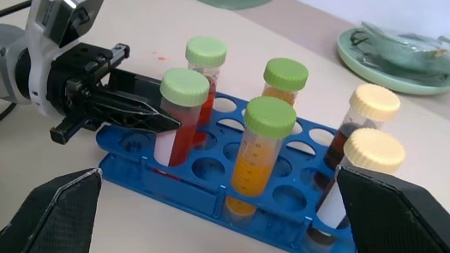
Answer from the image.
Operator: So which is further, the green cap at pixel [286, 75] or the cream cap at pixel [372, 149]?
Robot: The green cap.
